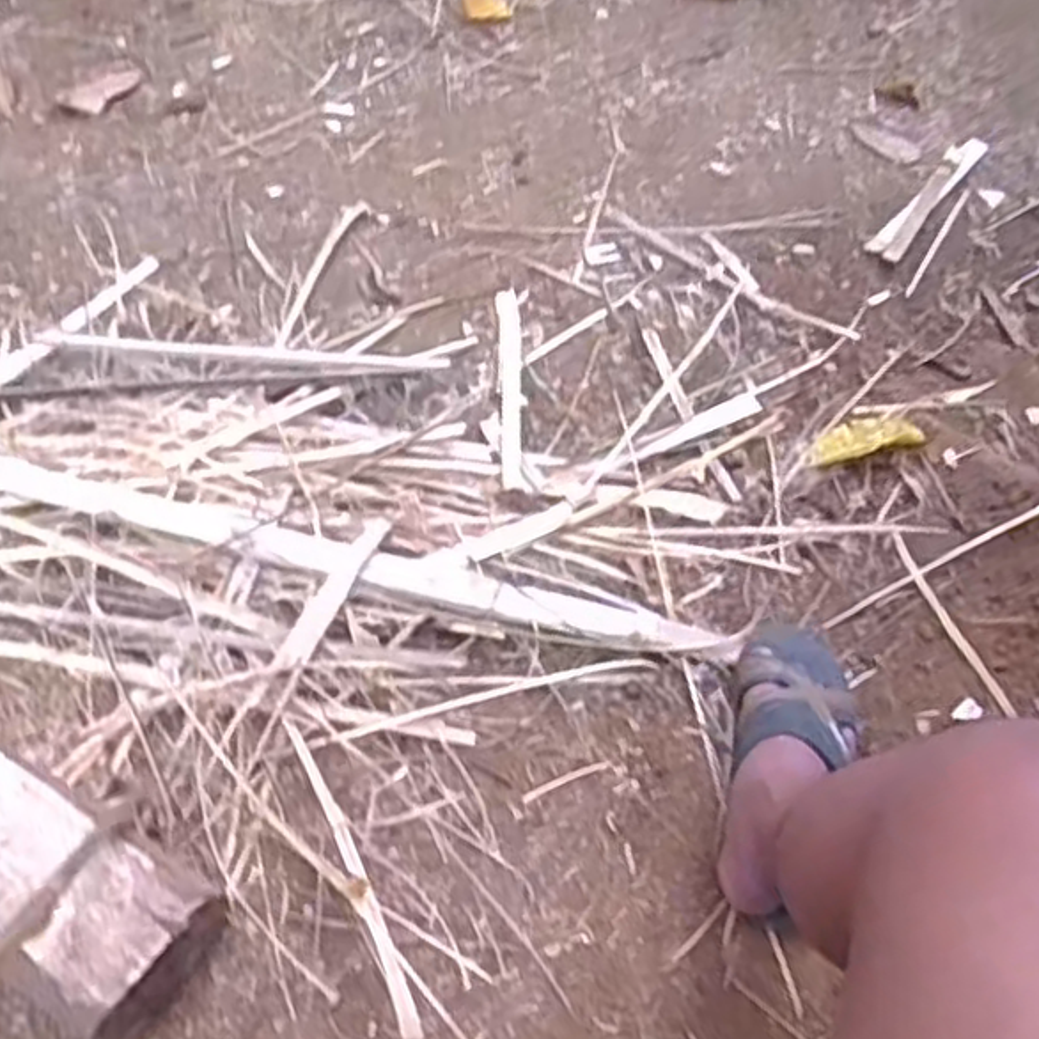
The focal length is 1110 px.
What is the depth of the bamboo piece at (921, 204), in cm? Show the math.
Edges: (983, 141), (877, 257)
True span ≈ 20.4 cm
Span in pixels = sqrt((983 - 877)^2 + (257 - 141)^2) = 157 px
Depth = focal length * true span / span in pixels = 1110 * 20.4 / 157 = 144.2 cm
